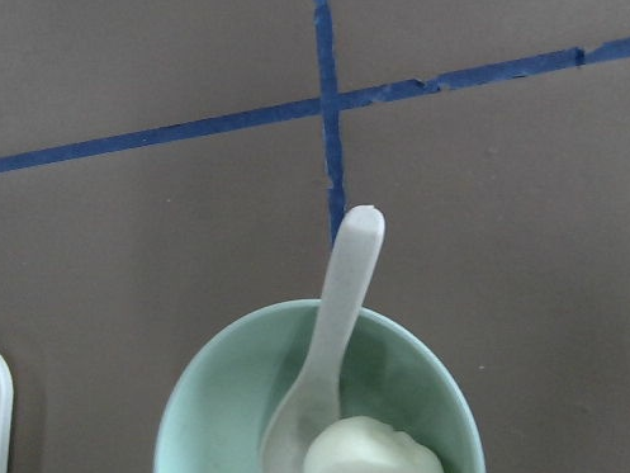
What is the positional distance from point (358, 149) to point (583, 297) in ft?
0.436

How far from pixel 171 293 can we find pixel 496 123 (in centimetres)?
19.6

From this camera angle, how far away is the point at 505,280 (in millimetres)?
277

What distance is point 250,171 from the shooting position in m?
0.327

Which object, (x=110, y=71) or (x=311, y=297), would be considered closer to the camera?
(x=311, y=297)

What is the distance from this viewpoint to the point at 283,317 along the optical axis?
0.827ft

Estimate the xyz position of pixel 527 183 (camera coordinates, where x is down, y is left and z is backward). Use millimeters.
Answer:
(-26, -103, -281)

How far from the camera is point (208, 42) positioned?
34.9cm

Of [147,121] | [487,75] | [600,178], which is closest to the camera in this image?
[600,178]

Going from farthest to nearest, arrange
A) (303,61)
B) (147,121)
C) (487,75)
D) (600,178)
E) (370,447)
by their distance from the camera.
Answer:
(147,121), (303,61), (487,75), (600,178), (370,447)

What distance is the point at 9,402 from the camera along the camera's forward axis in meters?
0.347

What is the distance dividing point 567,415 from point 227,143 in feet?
0.731

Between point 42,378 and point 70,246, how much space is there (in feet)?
0.256

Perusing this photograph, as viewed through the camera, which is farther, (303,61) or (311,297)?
(303,61)

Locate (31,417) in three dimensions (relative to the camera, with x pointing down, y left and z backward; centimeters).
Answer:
(10.5, 16.4, -34.2)

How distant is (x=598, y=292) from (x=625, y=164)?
61 mm

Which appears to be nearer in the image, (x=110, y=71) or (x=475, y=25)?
(x=475, y=25)

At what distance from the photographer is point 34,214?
366 millimetres

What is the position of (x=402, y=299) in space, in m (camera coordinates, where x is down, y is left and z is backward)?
(0.032, -0.043, -0.290)

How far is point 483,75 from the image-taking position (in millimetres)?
297

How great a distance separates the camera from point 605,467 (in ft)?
0.823

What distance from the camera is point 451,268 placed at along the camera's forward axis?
0.285 meters

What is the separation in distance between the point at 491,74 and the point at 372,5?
7.8cm
